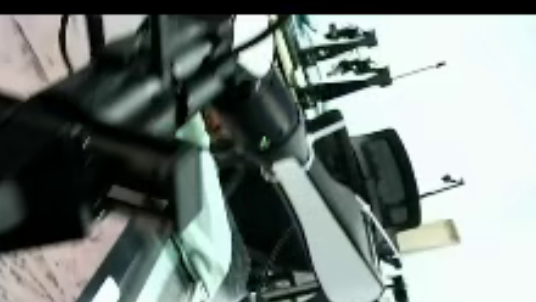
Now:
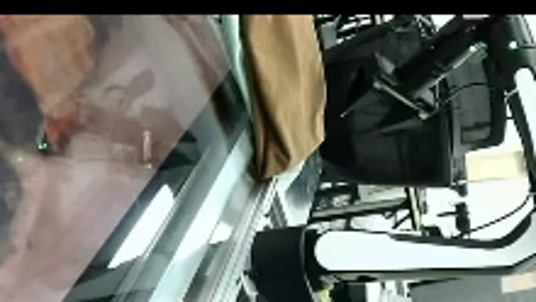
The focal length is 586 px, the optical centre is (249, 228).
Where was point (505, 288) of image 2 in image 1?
out of view
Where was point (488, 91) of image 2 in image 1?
[401, 178]
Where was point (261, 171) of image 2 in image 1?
[186, 280]
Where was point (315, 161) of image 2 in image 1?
[242, 259]
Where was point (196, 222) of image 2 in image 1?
out of view
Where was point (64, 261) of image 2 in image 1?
out of view
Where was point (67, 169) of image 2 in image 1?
out of view
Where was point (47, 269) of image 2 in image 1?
out of view
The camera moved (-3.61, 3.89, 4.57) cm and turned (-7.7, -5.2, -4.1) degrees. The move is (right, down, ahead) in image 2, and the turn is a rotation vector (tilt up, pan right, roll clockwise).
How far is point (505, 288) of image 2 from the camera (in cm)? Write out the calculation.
In image 1: out of view, so can't triangulate
Depth: about 157.9 cm
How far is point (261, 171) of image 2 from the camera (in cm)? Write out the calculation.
In image 1: (186, 280)
Lens distortion: small
Without the rotation = (186, 280) rotated by (7.7, 5.2, 4.1) degrees = (239, 198)
Disparity in y = 198 - 171 = 27 px
Pixels from centre = 198 - 228 = -30 px
Depth = (focal length * move down - pixels from centre * move ahead) / disparity = (586 * 3.89 - (-30) * 4.57) / 27 = (2279.54 - (-137.1)) / 27 = 2416.64 / 27 = 89.5 cm
